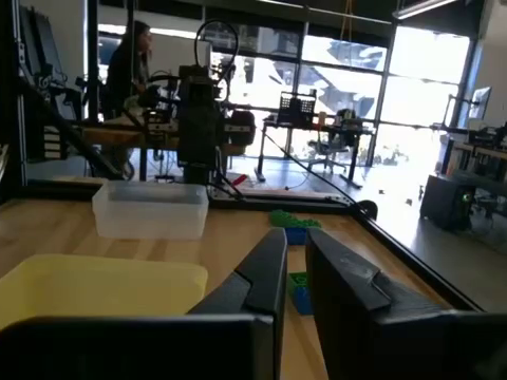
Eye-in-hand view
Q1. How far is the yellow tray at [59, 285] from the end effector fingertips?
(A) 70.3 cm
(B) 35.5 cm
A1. B

